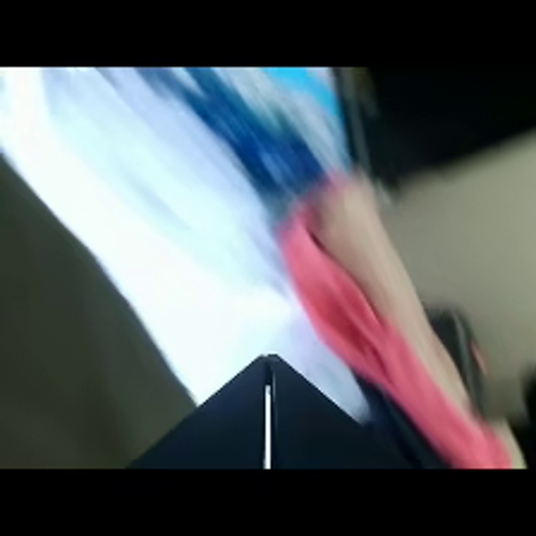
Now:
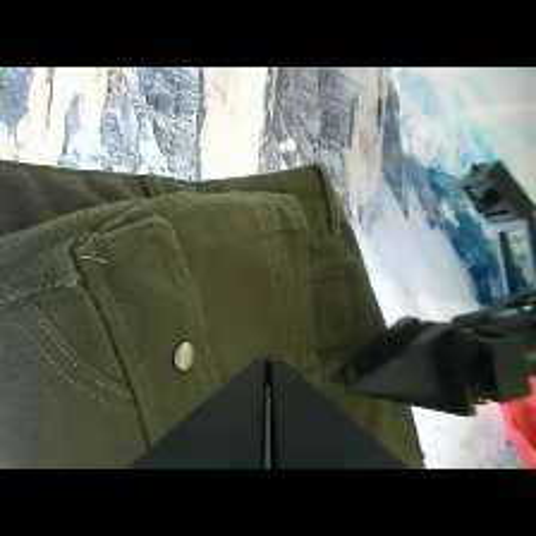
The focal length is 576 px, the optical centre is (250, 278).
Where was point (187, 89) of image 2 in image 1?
out of view
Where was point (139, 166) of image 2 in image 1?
out of view
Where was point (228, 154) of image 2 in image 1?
out of view
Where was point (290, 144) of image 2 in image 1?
out of view
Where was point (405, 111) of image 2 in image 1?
out of view
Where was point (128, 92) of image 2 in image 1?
out of view
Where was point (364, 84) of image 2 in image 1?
out of view
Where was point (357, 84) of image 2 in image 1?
out of view
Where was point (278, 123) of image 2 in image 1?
out of view
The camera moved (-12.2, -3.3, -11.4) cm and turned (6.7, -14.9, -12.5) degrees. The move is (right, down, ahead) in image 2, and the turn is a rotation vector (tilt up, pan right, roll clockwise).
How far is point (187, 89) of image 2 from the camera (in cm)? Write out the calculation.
Match in image 1: out of view, so can't triangulate
Estimated depth ≈ 41.1 cm
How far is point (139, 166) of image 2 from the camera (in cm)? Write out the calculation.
Match in image 1: out of view, so can't triangulate
Estimated depth ≈ 37.8 cm
